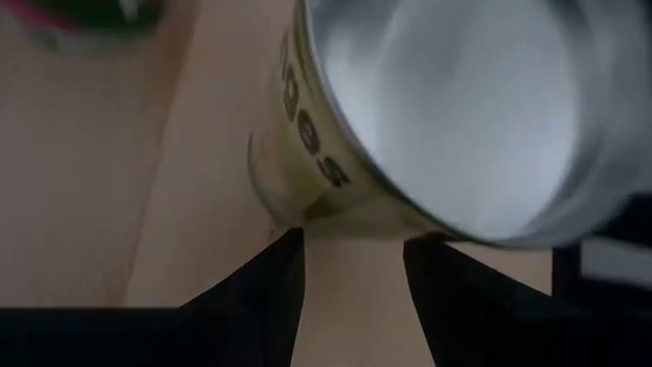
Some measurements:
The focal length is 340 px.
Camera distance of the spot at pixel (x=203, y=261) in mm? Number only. 127
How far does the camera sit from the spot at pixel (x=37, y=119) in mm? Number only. 118
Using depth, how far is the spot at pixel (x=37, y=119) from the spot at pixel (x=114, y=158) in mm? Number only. 27
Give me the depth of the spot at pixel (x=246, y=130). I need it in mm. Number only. 139
